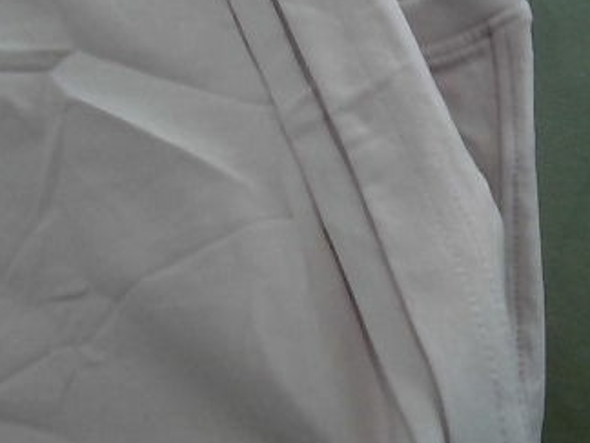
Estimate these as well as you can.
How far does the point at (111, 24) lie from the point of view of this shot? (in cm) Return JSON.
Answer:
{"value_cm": 25.7}
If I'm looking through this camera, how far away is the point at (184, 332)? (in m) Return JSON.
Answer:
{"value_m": 0.239}
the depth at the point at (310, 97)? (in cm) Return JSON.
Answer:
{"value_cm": 23.9}
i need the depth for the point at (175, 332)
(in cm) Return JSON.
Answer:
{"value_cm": 24.0}
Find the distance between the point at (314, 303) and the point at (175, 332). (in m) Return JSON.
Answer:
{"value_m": 0.042}
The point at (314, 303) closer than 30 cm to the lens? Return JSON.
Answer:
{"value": true}
